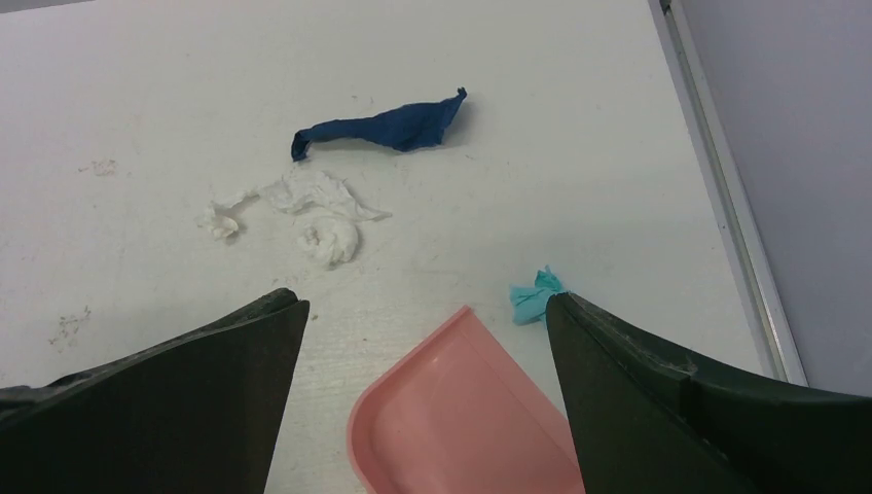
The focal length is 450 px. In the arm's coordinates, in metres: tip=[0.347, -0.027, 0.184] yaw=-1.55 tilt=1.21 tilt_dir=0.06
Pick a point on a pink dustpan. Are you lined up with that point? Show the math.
Pink dustpan: at (459, 431)
Going straight down, the gripper lands at: (453, 355)
Offset right in the picture ≈ 0.003 m
Offset up in the picture ≈ -0.050 m
Picture right, in the arm's axes = (cos(yaw), sin(yaw)) = (cos(-1.55), sin(-1.55)) = (0.021, -1.000)
Picture up, in the arm's axes = (-sin(yaw), cos(yaw)) = (1.000, 0.021)
Move = offset right · picture right + offset up · picture up = 0.003 · (0.021, -1.000) + (-0.050) · (1.000, 0.021) = (-0.050, -0.004) m
Target = tip + move = (0.347, -0.027) + (-0.050, -0.004) = (0.297, -0.031) m
Length of the move = √((-0.050)² + (-0.004)²) = 0.050 m
Lined up (within 0.02 m)? 0.050 ≥ 0.02, so no
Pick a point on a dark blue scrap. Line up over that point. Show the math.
Dark blue scrap: at (407, 129)
Going straight down, the gripper lands at: (453, 355)
Offset right in the picture ≈ -0.035 m
Offset up in the picture ≈ 0.183 m
Picture right, in the arm's axes = (cos(yaw), sin(yaw)) = (cos(-1.55), sin(-1.55)) = (0.021, -1.000)
Picture up, in the arm's axes = (-sin(yaw), cos(yaw)) = (1.000, 0.021)
Move = offset right · picture right + offset up · picture up = -0.035 · (0.021, -1.000) + 0.183 · (1.000, 0.021) = (0.182, 0.039) m
Target = tip + move = (0.347, -0.027) + (0.182, 0.039) = (0.529, 0.012) m
Length of the move = √(0.182² + 0.039²) = 0.186 m
Lined up to begin with (within 0.02 m)? 0.186 ≥ 0.02, so no
